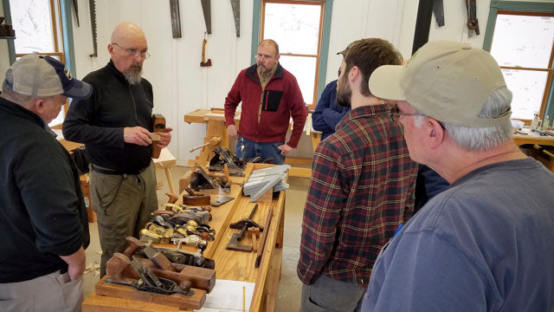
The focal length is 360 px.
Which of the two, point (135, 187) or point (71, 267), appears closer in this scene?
point (71, 267)

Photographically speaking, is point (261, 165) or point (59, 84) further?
point (261, 165)

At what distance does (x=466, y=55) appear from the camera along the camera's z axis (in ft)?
2.59

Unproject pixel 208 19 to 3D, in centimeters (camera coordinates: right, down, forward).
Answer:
(-97, -191, 509)

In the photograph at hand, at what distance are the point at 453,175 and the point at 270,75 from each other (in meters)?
2.87

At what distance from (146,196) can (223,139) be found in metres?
2.54

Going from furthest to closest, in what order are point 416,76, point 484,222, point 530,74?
point 530,74 → point 416,76 → point 484,222

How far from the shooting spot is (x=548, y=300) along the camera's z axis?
71 cm

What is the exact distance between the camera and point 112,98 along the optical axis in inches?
90.0

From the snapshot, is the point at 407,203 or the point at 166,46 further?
the point at 166,46

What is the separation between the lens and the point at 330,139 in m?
1.38

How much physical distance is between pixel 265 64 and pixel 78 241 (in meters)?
2.35

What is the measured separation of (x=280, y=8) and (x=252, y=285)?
14.6 ft

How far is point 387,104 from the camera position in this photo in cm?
142

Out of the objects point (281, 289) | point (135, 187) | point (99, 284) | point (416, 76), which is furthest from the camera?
point (281, 289)

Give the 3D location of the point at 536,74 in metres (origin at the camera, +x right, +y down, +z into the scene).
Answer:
(3.69, -1.15, 5.16)

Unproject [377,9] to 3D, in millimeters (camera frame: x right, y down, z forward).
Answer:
(1378, -1992, 4953)

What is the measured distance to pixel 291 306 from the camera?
274cm

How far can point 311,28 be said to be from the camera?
5.19 metres

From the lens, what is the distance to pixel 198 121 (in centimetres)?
489

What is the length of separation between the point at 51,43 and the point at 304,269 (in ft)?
14.8

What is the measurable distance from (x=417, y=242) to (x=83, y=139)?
2042mm

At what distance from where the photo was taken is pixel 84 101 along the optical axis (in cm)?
220
